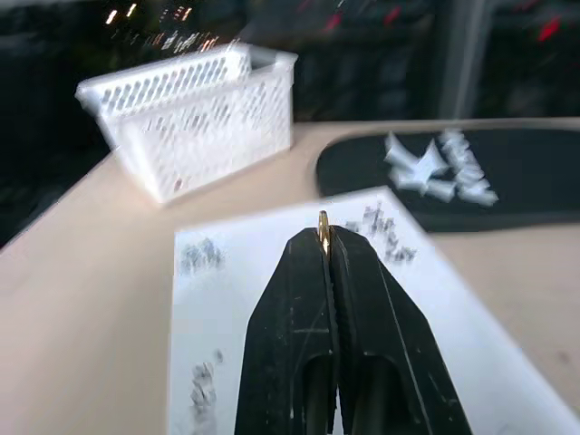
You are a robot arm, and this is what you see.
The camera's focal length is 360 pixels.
Seen from the camera, the gold coin near [323, 227] lies at a depth of 3.6in.
In the real scene, the gold coin near [323, 227] and the spot at [127, 101] are separated by 18.7in, point to point.
From the spot at [190, 135] to the spot at [169, 91] it is 5.6in.
The depth of the spot at [264, 91] is 17.2in.
The real-world distance between the spot at [435, 164] and the spot at [264, 91] is approximately 9.0in.
Checking the spot at [169, 91] against the spot at [160, 208], the one with less depth is the spot at [160, 208].
